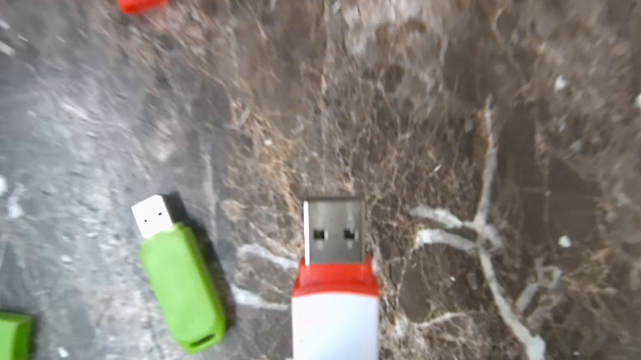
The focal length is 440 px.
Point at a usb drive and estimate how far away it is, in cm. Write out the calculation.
Position in the image: (170, 253)
Endpoints: (148, 198), (206, 347)
Apparent size = √((206 - 148)² + (347 - 198)²) = 160 px
Actual size ≈ 5.7 cm
Distance from the camera = focal length · actual size / apparent size = 440 · 5.7 / 160 = 15.7 cm
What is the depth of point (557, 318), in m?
0.162
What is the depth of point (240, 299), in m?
0.169
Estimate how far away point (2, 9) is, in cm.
17.6
